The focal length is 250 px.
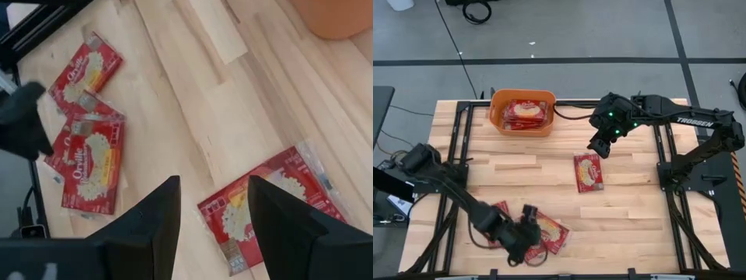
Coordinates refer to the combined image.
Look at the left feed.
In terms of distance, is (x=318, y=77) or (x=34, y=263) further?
(x=318, y=77)

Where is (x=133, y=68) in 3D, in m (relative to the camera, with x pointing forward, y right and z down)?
(0.476, -0.100, -0.135)

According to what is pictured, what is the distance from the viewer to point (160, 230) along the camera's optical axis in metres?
0.07

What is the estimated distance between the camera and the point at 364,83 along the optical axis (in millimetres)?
319

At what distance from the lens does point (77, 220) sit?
1.500ft

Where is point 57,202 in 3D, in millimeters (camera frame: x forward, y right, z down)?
(484, -248, 120)

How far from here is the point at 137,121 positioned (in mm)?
449

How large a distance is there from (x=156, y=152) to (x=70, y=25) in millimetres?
383

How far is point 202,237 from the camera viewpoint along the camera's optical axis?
36.4 centimetres

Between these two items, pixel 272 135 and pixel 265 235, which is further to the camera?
pixel 272 135

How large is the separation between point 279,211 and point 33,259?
6.2 cm

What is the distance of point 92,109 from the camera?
0.48 m

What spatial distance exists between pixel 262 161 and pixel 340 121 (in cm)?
11.4

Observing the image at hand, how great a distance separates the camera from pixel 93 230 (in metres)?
0.44

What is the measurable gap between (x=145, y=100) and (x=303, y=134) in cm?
26.5

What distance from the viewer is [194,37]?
435 mm

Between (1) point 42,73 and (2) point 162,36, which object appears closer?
(2) point 162,36
